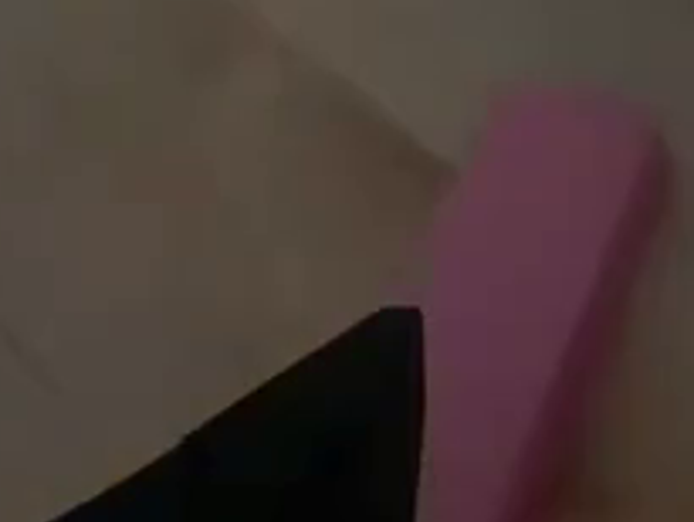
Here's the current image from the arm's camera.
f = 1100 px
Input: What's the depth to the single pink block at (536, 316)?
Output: 14.5 centimeters
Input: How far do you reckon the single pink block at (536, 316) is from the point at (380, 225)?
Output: 3.2 centimeters
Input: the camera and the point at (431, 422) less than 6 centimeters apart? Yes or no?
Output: no
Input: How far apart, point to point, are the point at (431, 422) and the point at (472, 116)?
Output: 4.8 centimeters
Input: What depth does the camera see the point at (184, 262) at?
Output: 17.9 centimeters
